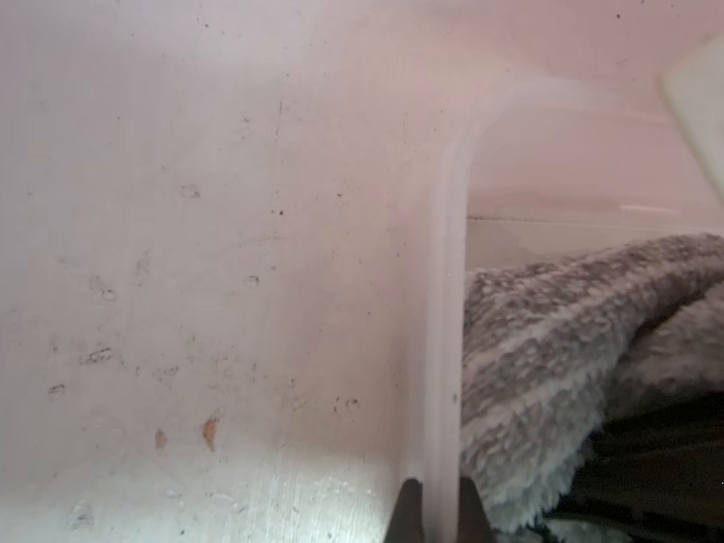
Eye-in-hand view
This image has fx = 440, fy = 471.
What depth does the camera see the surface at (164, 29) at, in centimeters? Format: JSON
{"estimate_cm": 13.5}
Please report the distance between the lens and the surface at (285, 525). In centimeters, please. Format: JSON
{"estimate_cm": 13.5}
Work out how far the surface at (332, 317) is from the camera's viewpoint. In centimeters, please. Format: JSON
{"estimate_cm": 13.7}
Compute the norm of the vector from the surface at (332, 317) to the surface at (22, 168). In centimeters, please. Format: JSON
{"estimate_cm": 8.8}
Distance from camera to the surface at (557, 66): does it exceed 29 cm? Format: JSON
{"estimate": false}
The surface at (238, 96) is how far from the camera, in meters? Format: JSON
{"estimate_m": 0.136}
